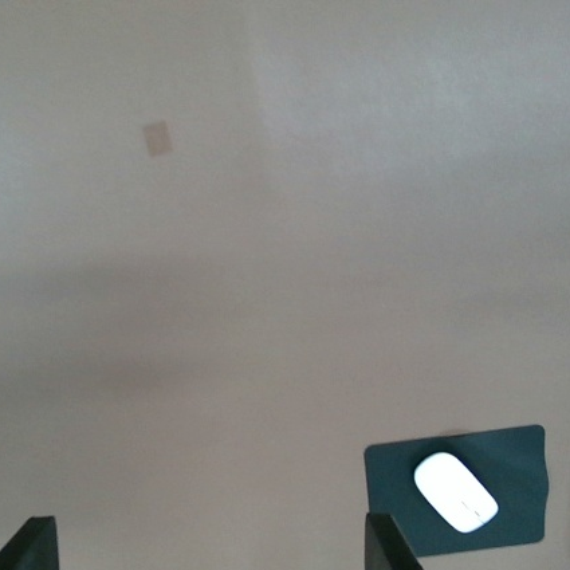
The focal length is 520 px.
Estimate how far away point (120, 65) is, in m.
0.47
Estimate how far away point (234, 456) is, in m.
0.59
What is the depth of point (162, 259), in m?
0.53
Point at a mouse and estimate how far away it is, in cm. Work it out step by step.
Position in the image: (455, 491)
Opposite edges: (436, 511), (473, 474)
Span in pixels = sqrt((473 - 436)^2 + (511 - 474)^2) = 52 px
Real span ≈ 5.9 cm
Distance from the camera = focal length * real span / span in pixels = 520 * 5.9 / 52 = 59.0 cm
